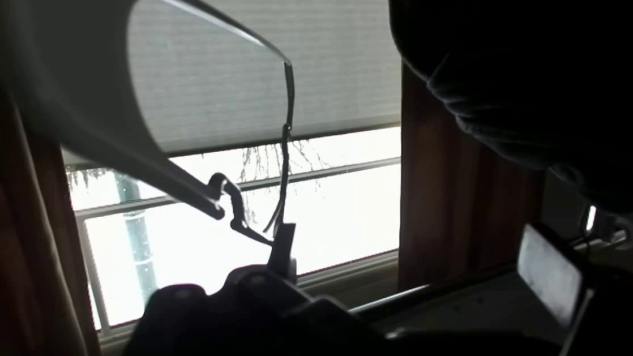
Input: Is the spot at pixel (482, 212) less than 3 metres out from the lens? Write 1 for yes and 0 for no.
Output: 1
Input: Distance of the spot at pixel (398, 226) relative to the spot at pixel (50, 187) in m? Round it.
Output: 1.00 metres.
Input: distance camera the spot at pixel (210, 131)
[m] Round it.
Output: 1.09 metres.
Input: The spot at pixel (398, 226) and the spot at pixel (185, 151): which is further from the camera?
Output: The spot at pixel (398, 226).
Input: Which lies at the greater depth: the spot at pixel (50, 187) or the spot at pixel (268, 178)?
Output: The spot at pixel (268, 178).
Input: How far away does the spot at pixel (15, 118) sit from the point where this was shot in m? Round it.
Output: 0.82 metres.
